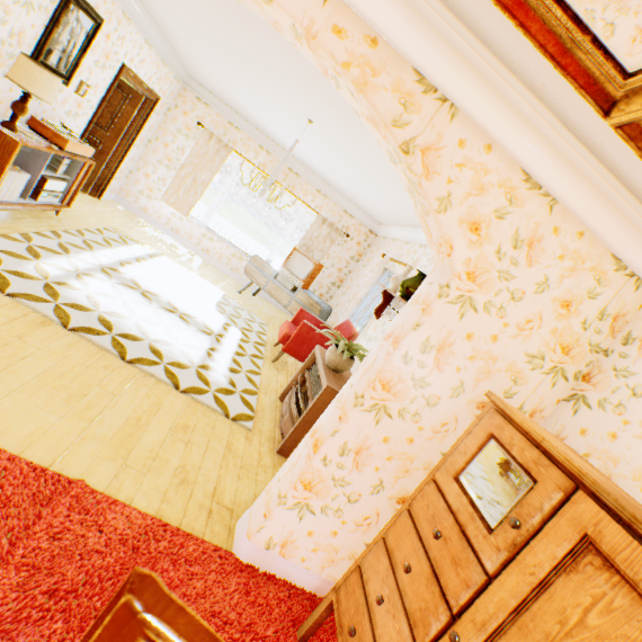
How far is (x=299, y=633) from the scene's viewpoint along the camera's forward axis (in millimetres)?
2244

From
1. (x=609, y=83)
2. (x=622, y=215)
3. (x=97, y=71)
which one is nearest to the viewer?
(x=609, y=83)

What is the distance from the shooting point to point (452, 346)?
7.14ft

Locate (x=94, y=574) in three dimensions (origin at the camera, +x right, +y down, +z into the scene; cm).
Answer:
(-113, 126, 187)

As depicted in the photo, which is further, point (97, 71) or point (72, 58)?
point (97, 71)

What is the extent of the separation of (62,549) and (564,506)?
2.30m

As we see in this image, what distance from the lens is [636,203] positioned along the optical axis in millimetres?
1902

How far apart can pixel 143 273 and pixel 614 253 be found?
5644 millimetres

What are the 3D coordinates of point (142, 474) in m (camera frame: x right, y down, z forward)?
(-1.23, 1.05, 2.56)

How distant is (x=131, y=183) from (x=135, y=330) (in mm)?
5672

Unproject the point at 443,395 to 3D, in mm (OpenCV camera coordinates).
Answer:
(766, 464, 2265)

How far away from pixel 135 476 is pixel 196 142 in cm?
749

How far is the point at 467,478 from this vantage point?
180 centimetres

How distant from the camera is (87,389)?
2895 millimetres

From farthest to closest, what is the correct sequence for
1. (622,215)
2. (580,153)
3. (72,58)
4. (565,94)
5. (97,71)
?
(97,71)
(72,58)
(622,215)
(580,153)
(565,94)

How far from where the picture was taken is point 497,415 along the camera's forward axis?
1.83m

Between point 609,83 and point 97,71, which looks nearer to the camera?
point 609,83

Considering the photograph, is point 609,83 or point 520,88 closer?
point 609,83

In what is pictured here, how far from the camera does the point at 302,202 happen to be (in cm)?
842

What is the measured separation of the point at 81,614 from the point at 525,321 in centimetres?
271

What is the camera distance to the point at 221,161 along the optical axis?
8.01 metres

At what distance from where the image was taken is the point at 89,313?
3715mm

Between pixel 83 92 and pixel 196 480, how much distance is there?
18.6 feet
